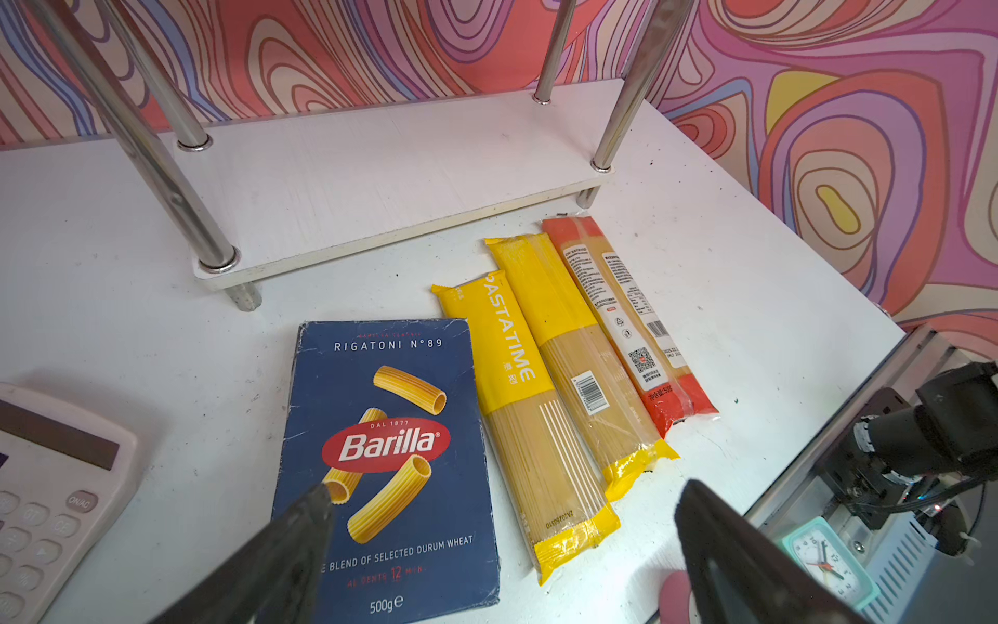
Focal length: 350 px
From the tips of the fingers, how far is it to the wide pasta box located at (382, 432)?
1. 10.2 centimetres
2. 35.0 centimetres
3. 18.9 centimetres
3
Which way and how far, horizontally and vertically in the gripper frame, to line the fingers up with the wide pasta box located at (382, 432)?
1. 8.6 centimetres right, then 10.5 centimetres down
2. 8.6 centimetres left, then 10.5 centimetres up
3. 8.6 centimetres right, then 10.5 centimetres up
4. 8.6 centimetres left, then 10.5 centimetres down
4
